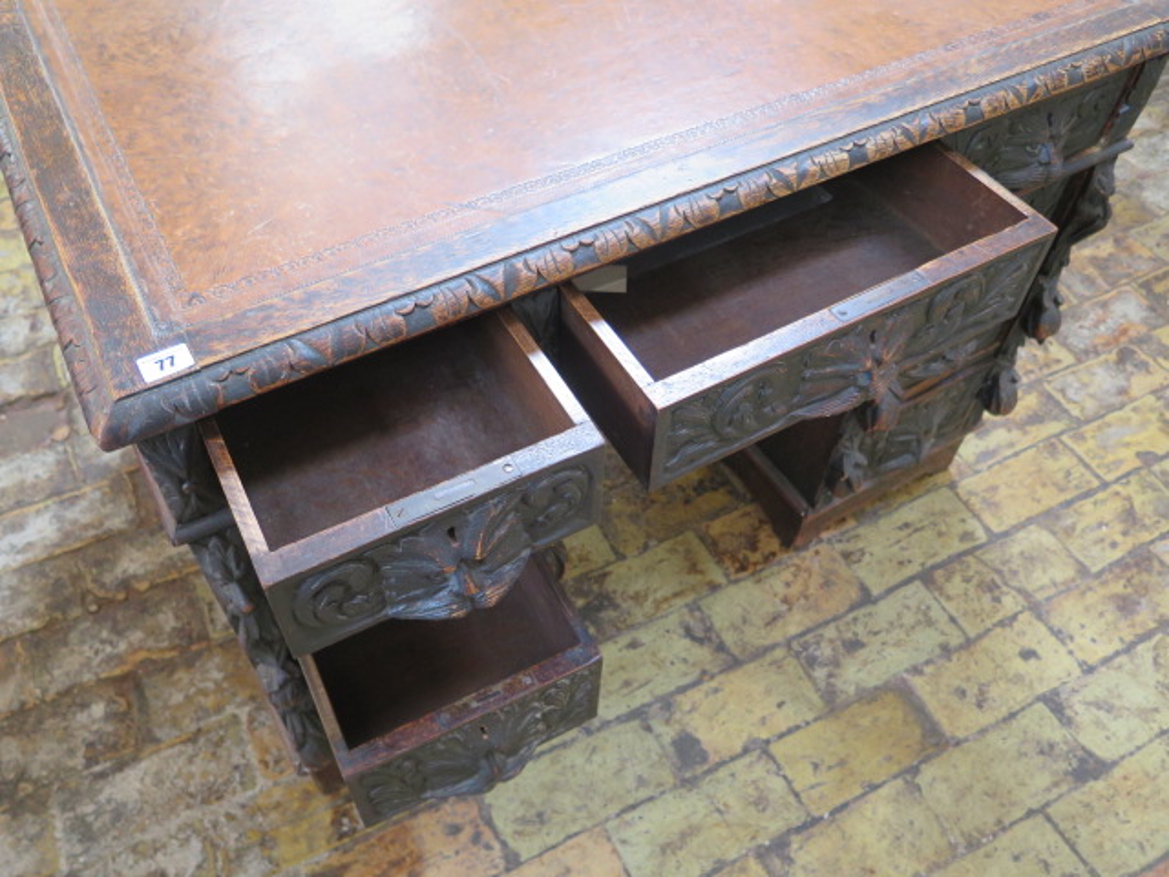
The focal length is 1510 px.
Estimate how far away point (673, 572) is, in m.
2.282
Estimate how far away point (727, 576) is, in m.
2.280
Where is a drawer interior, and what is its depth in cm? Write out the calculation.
Pixel: (800, 260)
Edge pixels: (614, 329), (983, 187)
Span in the image = sqrt((983 - 614)^2 + (329 - 187)^2) = 395 px
Real span ≈ 49.0 cm
Distance = focal length * real span / span in the image = 1510 * 49.0 / 395 = 187.3 cm
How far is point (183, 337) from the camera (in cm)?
153.4
